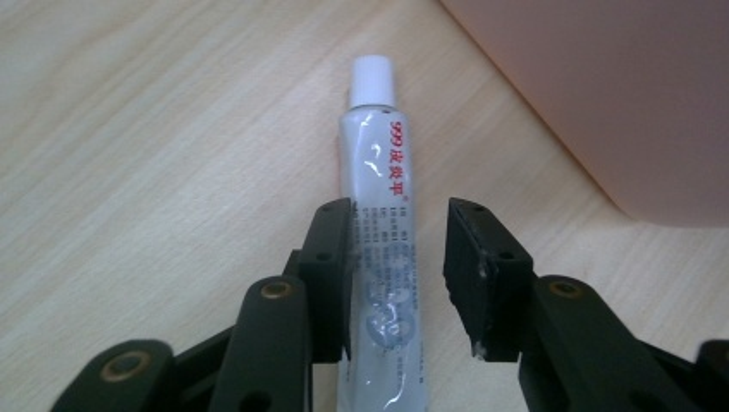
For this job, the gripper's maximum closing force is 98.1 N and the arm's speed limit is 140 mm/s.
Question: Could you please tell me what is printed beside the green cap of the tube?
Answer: The cap is actually white rather than green, and the nearby printing is red lettering that includes the number 999.

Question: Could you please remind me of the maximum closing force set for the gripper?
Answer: The maximum closing force is set to 98.1 N.

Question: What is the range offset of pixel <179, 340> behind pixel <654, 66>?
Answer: It's 2.5 cm deeper.

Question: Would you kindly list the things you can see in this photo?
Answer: I can see a capped tube with printing on it, two dark gripper fingers, a light wood-grain surface and part of a smooth pinkish object.

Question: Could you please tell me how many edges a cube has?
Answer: Twelve edges.

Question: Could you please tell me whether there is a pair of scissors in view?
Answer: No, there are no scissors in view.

